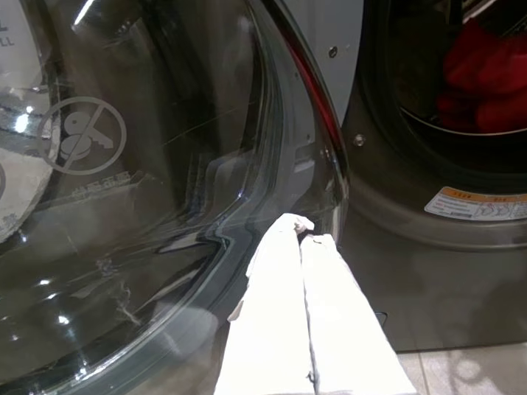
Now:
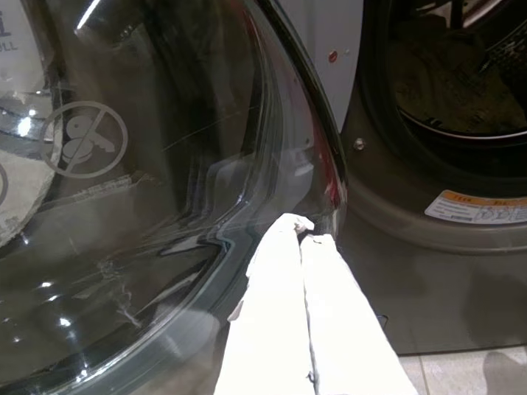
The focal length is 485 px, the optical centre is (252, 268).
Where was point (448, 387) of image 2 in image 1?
[447, 384]
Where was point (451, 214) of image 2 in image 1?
[451, 210]
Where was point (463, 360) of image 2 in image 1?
[462, 357]
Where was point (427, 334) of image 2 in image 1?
[426, 331]
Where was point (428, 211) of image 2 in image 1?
[428, 208]
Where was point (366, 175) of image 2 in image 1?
[366, 171]
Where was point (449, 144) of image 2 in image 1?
[448, 141]
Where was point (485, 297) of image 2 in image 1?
[484, 294]
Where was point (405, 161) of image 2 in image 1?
[405, 157]
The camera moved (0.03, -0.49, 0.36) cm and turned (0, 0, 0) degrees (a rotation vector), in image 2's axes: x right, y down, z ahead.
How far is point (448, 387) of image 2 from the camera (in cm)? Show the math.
Match in image 1: (447, 384)
Lens distortion: small
Corrected for the turn = (447, 384) rotated by (0, 0, 0) degrees = (447, 384)
Shift in y = 384 − 387 = -3 px, too small to triangulate
Estimated depth ≈ 77.0 cm
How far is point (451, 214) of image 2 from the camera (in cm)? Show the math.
Match in image 1: (451, 210)
Lens distortion: small
Corrected for the turn = (451, 210) rotated by (0, 0, 0) degrees = (451, 210)
Shift in y = 210 − 214 = -4 px, too small to triangulate
Estimated depth ≈ 56.7 cm
